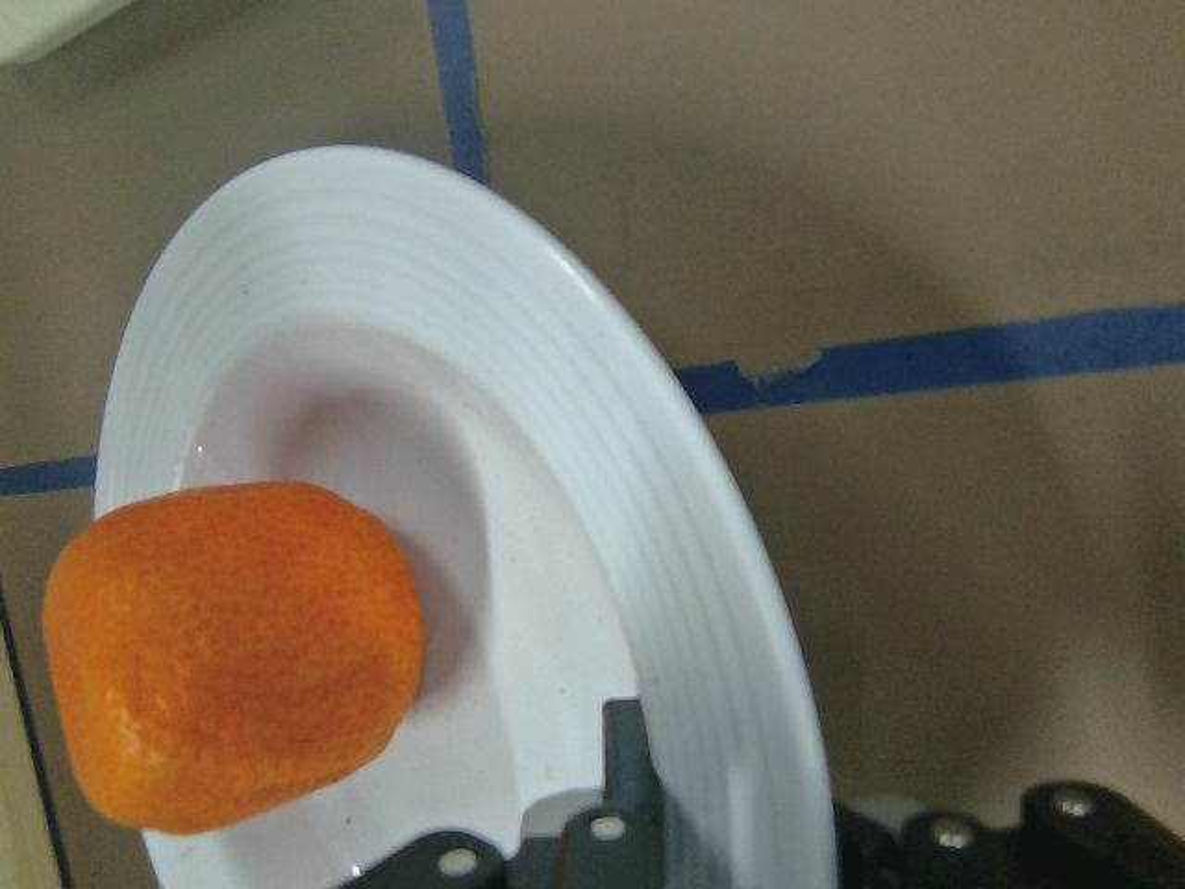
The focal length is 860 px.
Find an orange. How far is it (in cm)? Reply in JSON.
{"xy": [236, 628], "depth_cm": 14.9}
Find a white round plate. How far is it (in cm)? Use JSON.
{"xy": [356, 325], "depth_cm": 15.9}
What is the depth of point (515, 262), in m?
0.132
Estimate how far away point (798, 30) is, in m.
0.154
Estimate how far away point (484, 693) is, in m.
0.180
